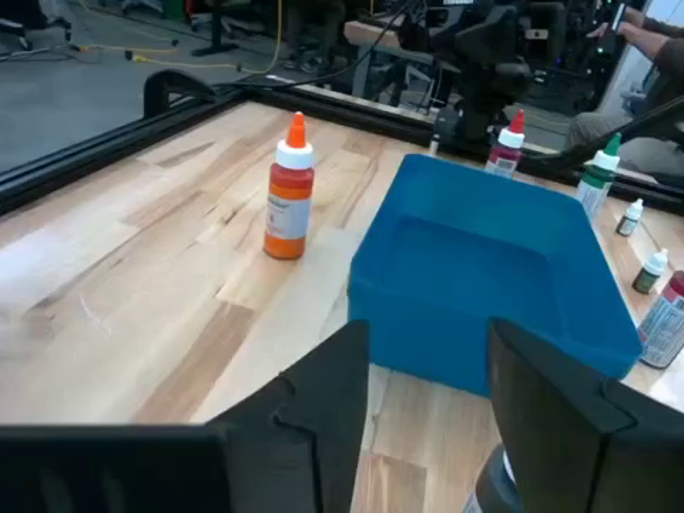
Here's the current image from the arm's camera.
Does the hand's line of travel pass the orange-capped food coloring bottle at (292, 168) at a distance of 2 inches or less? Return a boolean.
false
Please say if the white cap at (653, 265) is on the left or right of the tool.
right
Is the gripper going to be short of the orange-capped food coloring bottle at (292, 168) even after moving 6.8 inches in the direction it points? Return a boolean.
true
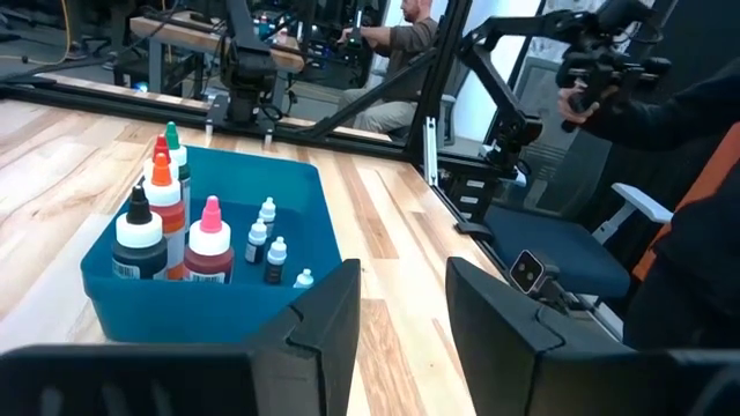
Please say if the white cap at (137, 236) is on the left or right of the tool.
left
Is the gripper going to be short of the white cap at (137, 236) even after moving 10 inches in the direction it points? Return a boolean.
false
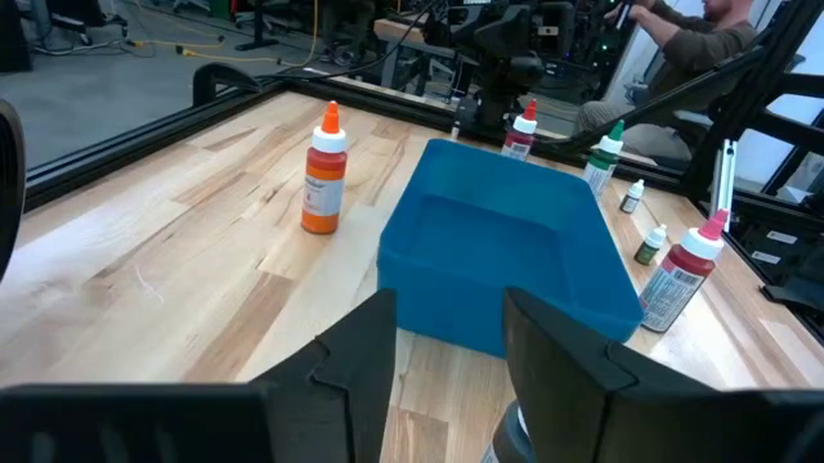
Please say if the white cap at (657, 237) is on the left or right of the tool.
right
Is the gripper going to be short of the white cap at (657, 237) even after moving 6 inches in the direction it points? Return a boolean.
true
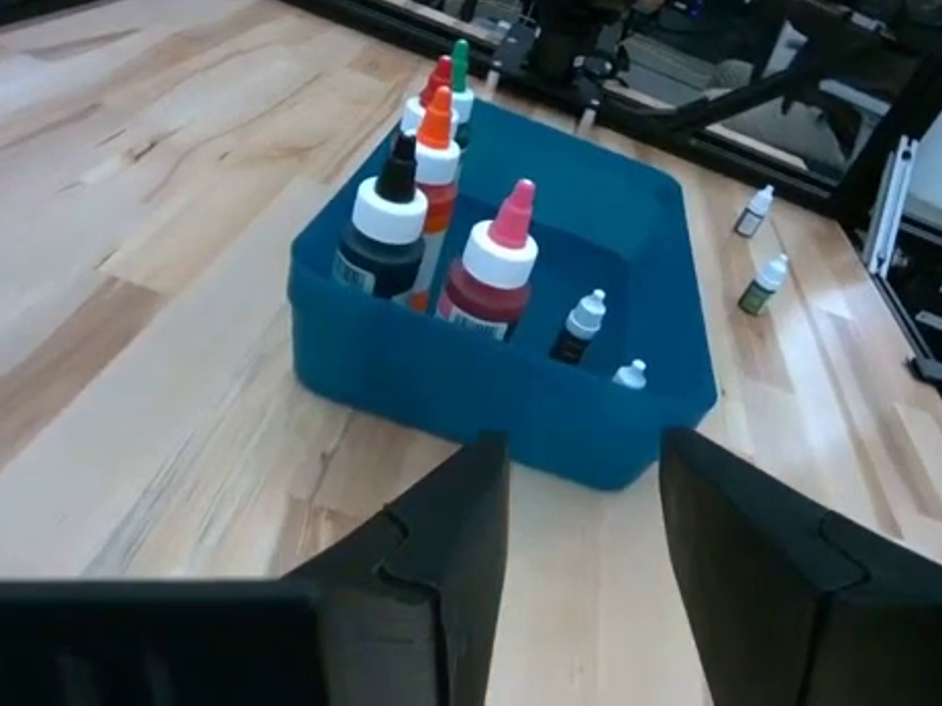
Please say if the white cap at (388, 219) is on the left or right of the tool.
left
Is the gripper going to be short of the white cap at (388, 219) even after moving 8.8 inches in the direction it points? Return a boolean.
false
